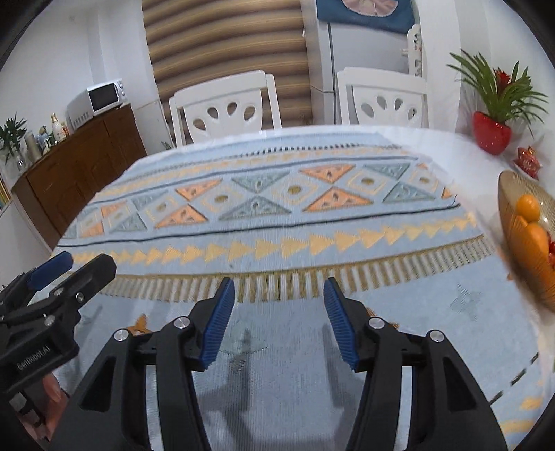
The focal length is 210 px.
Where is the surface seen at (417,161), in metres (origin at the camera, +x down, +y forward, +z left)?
(-0.117, 0.300, -0.242)

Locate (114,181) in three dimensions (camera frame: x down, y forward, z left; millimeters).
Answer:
(-127, 440, 435)

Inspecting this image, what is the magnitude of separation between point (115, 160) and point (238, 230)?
5.220 feet

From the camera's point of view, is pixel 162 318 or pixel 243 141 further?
pixel 243 141

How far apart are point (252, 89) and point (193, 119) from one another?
223 millimetres

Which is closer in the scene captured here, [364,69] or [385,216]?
[385,216]

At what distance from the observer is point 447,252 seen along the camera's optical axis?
17.2 centimetres

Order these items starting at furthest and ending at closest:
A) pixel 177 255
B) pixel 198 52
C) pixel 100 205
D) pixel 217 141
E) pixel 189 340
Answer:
pixel 198 52 → pixel 217 141 → pixel 100 205 → pixel 177 255 → pixel 189 340

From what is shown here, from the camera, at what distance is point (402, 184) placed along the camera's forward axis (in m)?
0.261

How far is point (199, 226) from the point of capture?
0.250 metres

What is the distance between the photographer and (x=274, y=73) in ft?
4.492

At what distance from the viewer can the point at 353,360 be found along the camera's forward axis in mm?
65

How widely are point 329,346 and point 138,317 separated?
0.176m

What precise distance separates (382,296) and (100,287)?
20.8 centimetres

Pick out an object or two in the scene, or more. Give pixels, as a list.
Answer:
- small red ornament (528, 159)
- red-potted plant (493, 134)
- gold bowl (510, 208)

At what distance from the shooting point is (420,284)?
0.156 m

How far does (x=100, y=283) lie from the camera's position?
97 millimetres

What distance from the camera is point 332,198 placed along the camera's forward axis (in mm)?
257
